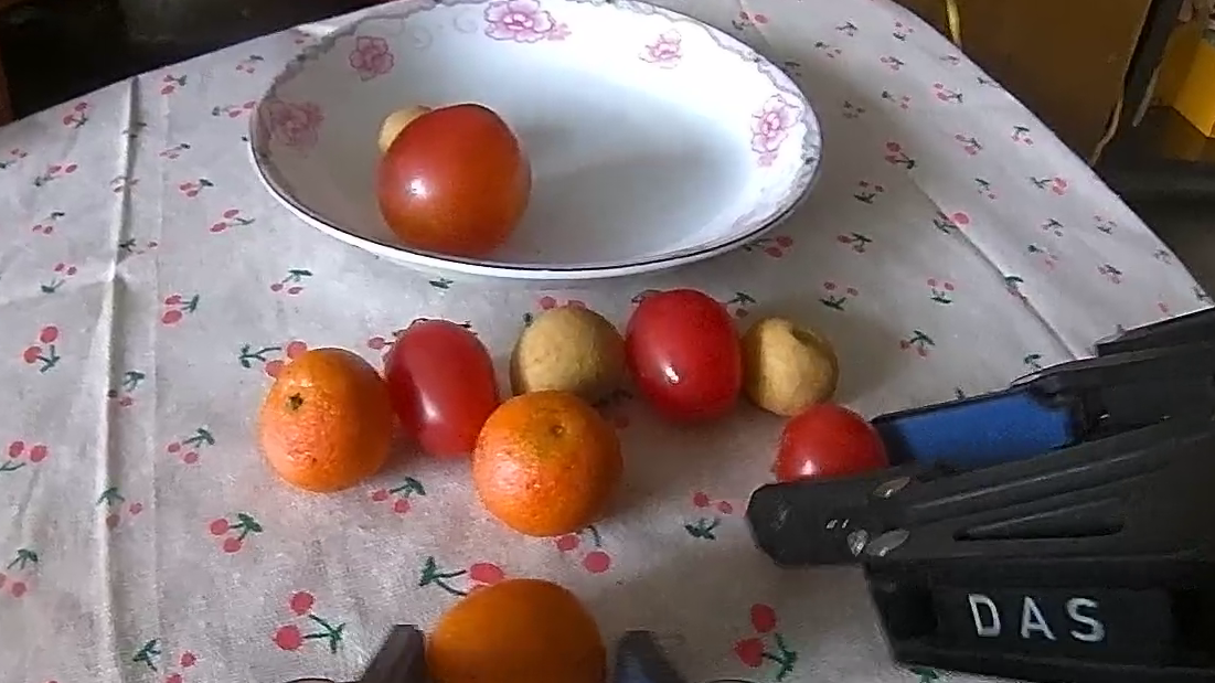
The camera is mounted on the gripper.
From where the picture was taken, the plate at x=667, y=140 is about 27.6 cm away.
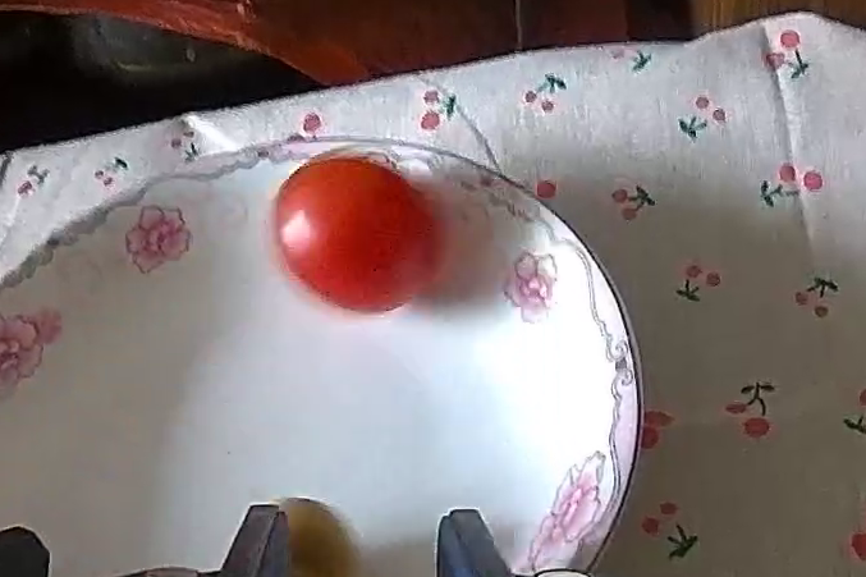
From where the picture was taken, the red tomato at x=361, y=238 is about 23.0 cm away.
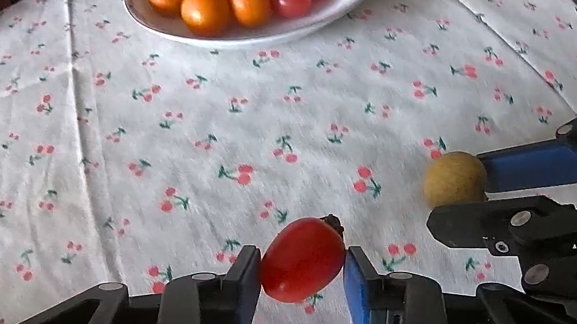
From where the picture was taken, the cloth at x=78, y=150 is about 23.1 cm away.
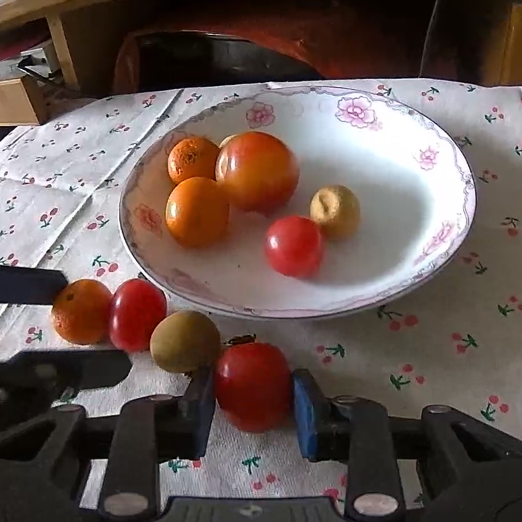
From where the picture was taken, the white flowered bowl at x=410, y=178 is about 22.2 cm away.
